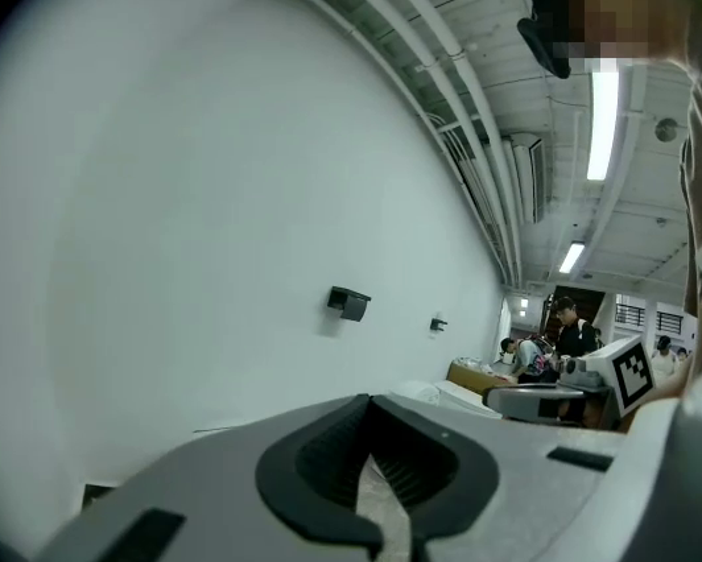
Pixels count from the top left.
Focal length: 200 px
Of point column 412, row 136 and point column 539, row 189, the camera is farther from point column 539, row 189.
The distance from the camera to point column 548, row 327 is 3.75 m.
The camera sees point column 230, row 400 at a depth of 0.64 m.
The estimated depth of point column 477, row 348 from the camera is 2.88 m.
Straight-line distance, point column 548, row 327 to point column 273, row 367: 6.33 m.
